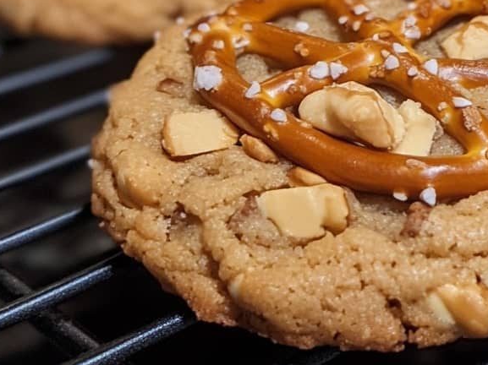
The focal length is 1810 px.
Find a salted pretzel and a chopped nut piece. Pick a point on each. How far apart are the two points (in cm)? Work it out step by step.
Salted pretzel: at (403, 76), depth ≈ 24.6 cm
Chopped nut piece: at (353, 115), depth ≈ 23.5 cm
Offset in the image plane ≈ 0.8 cm
Depth offset = 24.6 − 23.5 = 1.1 cm
Straight-line distance = √(offset in the image plane² + depth offset²) = √(0.8² + 1.1²) = 1.4 cm
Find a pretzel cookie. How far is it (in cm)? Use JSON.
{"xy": [381, 163], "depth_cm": 23.4}
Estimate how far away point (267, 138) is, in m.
0.241
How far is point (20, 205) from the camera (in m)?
0.309
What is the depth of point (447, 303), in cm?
22.9
